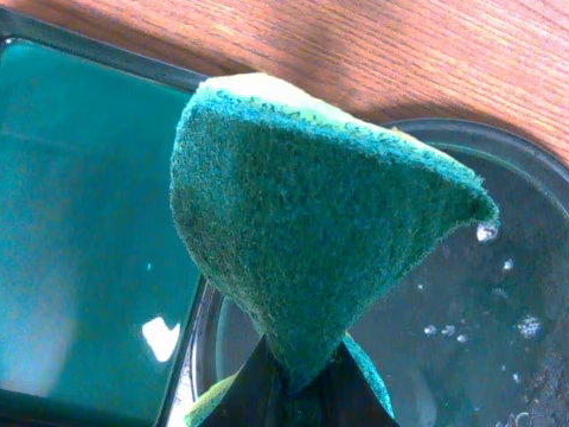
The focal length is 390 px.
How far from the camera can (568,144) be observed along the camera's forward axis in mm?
316

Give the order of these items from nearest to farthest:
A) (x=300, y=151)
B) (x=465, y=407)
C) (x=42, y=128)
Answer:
(x=300, y=151) < (x=42, y=128) < (x=465, y=407)

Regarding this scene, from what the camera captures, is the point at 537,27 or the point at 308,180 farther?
the point at 537,27

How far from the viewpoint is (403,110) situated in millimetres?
301

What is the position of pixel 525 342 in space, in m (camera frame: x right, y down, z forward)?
(0.207, 0.111, 0.319)

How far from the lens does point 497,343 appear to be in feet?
1.041

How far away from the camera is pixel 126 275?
0.939 feet

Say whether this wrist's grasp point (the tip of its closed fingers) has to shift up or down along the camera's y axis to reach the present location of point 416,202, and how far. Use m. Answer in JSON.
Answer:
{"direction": "up", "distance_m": 0.036}

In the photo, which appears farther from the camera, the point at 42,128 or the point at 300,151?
the point at 42,128

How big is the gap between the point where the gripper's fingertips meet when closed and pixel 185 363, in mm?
226

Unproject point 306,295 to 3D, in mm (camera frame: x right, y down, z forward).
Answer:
(4, 16, 73)

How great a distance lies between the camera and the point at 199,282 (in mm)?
291

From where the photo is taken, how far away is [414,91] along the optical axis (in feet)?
0.987

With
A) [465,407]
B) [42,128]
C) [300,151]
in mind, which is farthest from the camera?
[465,407]

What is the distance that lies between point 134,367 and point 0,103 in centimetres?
20.9

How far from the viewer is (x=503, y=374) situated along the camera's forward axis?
320mm

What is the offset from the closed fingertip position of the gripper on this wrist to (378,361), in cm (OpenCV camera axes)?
(7.4, 8.6, 21.4)

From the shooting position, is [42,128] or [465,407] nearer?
[42,128]

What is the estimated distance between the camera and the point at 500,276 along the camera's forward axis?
31.3 centimetres

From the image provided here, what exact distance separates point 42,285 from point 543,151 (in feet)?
1.295

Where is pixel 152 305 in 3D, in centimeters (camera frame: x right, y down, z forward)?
(-9.8, 6.8, 28.9)

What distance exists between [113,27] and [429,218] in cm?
28.5

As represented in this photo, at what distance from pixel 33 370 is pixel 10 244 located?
93 millimetres

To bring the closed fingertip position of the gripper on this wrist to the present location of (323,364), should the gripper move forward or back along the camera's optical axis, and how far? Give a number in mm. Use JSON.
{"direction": "back", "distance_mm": 20}

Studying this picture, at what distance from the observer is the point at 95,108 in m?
0.277

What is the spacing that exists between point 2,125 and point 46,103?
0.107 ft

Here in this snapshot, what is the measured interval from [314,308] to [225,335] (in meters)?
0.238
